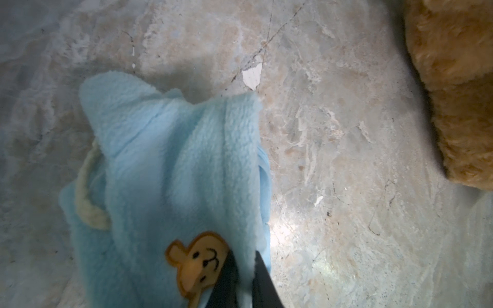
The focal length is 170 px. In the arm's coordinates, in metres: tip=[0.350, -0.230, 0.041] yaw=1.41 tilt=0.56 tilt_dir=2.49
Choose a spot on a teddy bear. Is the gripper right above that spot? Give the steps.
Teddy bear: at (447, 17)
Spot straight below the gripper: (227, 233)
Gap right in the image ≈ 0.162 m
Gap up in the image ≈ 0.153 m
Image right, in the arm's axes = (cos(yaw), sin(yaw)) = (cos(1.41), sin(1.41)) = (0.160, 0.987)
Image up, in the arm's axes = (-sin(yaw), cos(yaw)) = (-0.987, 0.160)
Move = gap right × image right + gap up × image up = 0.162 × (0.160, 0.987) + 0.153 × (-0.987, 0.160) = (-0.125, 0.184) m
Goal = tip + move = (0.350, -0.230) + (-0.125, 0.184) = (0.225, -0.046) m
Distance to move = √((-0.125)² + 0.184²) = 0.222 m
Lined up (within 0.02 m)? 0.222 ≥ 0.02, so no
